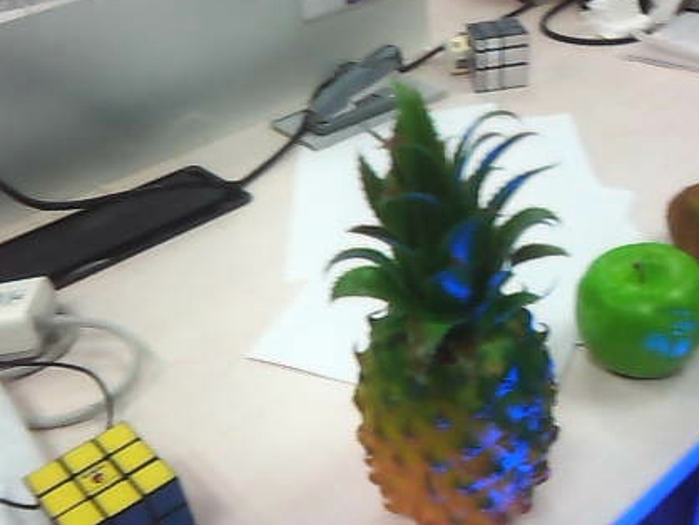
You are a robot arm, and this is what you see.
farther from camera: the tall orange-yellow pineapple @ (457, 398) or the glossy green apple @ (644, 308)? Tell me briefly. The glossy green apple.
Please work out how wide the small black-and-white cube @ (499, 54) is. Tell me briefly. I'd put it at 70 millimeters.
Find the depth of the small black-and-white cube @ (499, 54). Tell me briefly. Maybe 830 millimeters.
